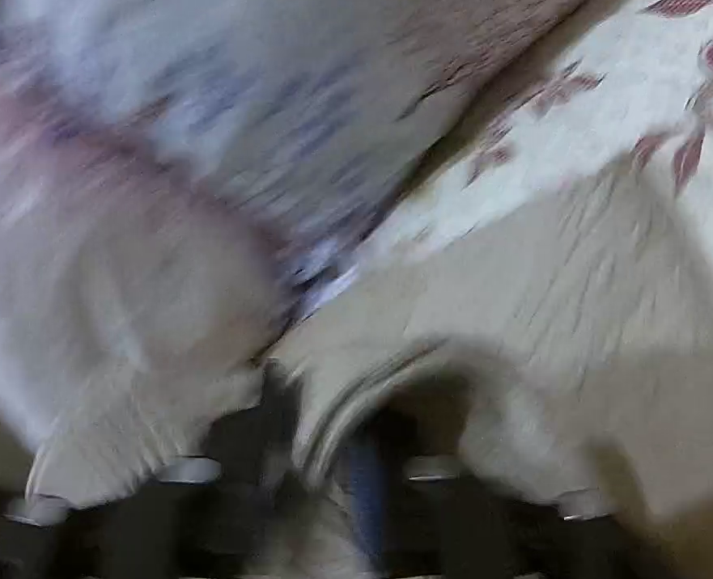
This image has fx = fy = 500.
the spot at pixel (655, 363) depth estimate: 0.163 metres
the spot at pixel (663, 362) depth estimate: 0.160 metres
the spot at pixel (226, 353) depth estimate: 0.409 metres
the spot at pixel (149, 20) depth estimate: 0.218 metres
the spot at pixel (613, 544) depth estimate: 0.060 metres
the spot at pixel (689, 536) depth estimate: 0.126 metres
